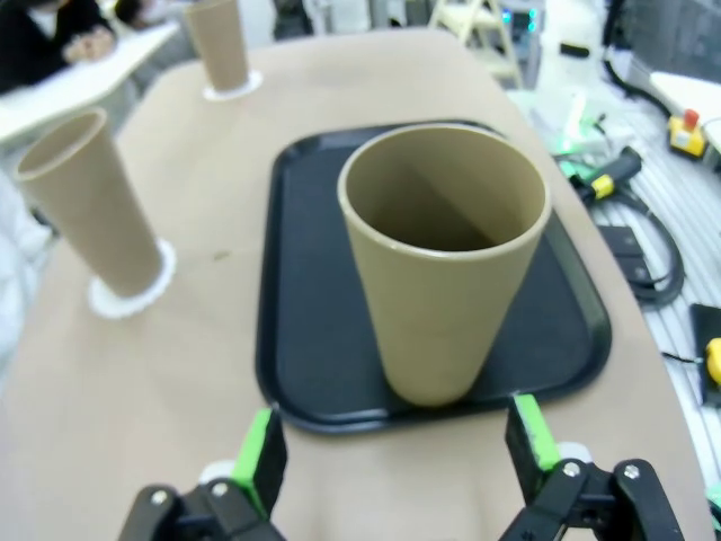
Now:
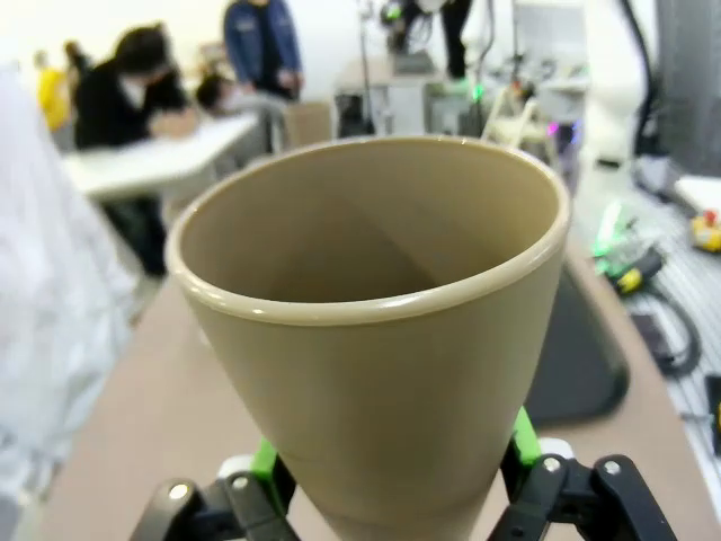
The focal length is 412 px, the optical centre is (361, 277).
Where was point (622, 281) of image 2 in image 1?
[591, 188]
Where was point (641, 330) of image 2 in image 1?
[614, 250]
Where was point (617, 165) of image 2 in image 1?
[585, 52]
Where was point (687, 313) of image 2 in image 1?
[666, 229]
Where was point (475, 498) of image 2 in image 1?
on the gripper
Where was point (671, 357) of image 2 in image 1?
[651, 284]
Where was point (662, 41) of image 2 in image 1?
out of view
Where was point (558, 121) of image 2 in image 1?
[513, 8]
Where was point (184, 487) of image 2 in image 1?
on the gripper
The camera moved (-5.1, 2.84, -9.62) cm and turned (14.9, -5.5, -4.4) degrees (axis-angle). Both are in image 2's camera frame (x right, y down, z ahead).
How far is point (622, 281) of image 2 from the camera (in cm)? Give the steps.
In image 1: (591, 188)
Lens distortion: too large to triangulate
Depth by eye ≈ 62.5 cm
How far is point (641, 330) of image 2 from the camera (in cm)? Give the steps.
In image 1: (614, 250)
Lens distortion: too large to triangulate
Depth by eye ≈ 54.7 cm
